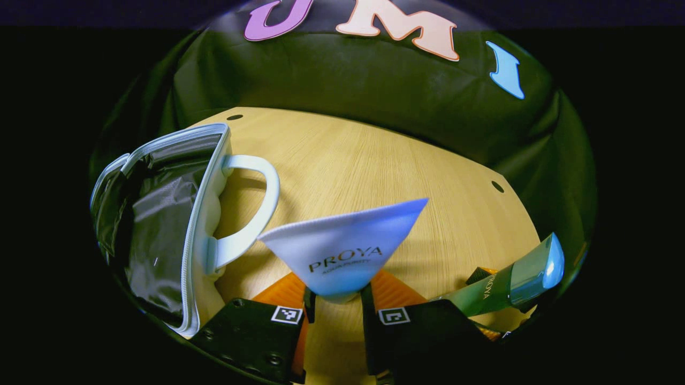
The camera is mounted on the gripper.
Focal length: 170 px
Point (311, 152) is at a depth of 30.3 cm.
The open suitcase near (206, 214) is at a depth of 10.9 cm.
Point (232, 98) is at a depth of 48.2 cm.
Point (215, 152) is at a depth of 14.3 cm.
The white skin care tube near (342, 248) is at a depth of 6.7 cm.
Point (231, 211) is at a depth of 17.6 cm.
